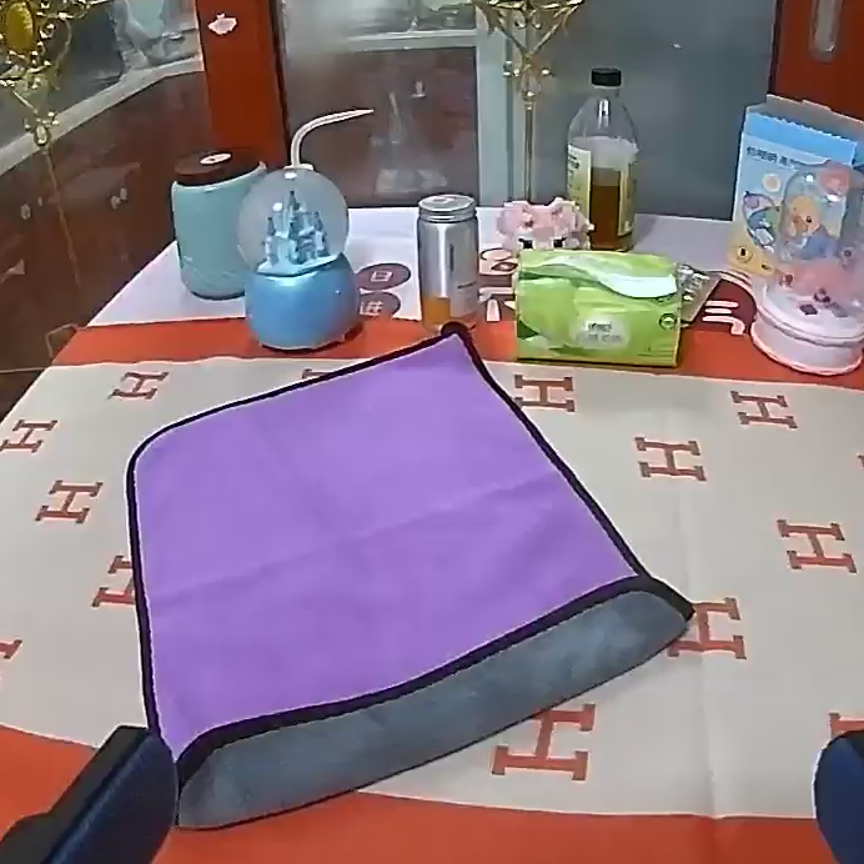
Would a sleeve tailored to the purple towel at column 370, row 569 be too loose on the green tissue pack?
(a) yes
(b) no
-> (a) yes
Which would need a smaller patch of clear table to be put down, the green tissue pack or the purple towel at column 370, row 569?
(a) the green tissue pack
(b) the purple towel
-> (a) the green tissue pack
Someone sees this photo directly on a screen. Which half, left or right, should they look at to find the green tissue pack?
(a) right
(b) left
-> (a) right
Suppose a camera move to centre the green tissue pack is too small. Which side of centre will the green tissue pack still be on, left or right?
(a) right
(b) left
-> (a) right
